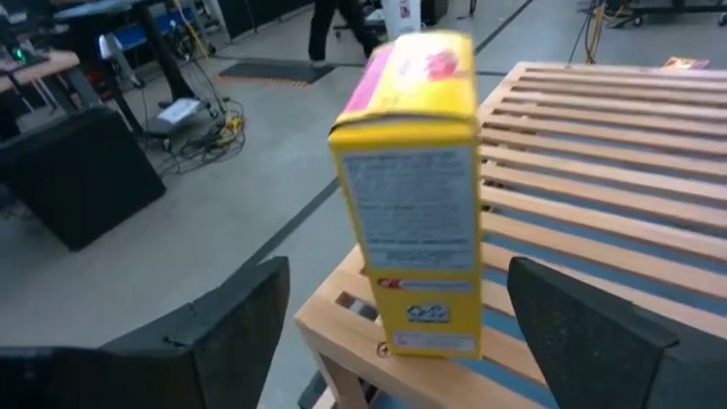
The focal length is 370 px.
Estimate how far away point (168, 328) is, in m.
0.064
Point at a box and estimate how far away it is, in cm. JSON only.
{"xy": [415, 193], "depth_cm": 11.3}
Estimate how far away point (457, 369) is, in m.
0.169
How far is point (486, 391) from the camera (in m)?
0.160
